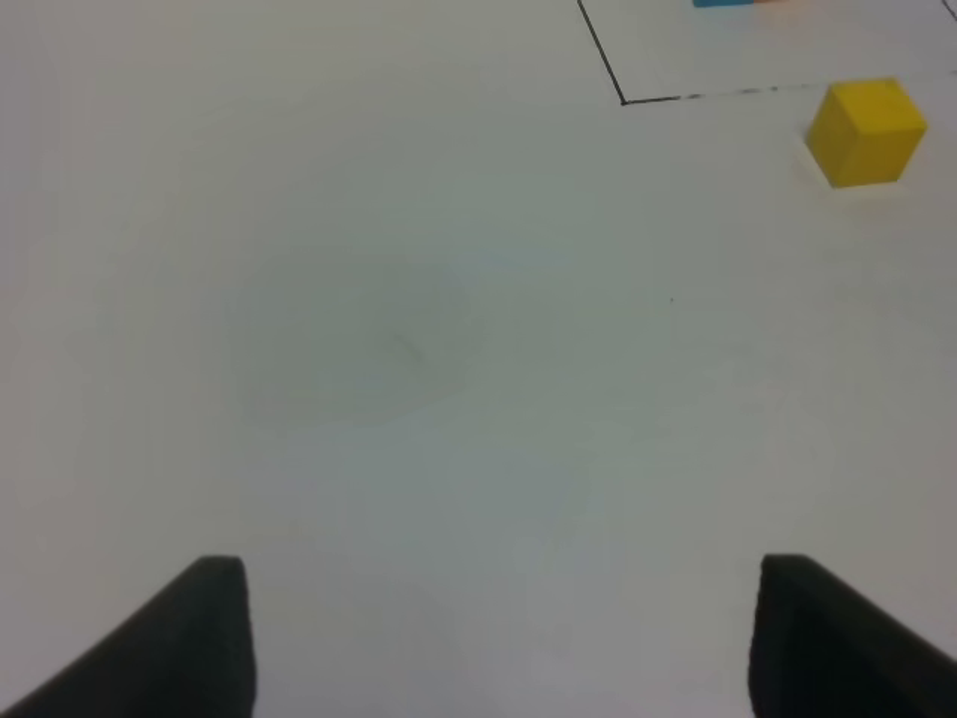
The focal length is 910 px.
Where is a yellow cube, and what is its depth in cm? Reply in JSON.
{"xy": [869, 127], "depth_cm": 45.1}
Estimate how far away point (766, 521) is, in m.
0.371
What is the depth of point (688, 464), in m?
0.385
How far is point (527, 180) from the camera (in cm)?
47.6
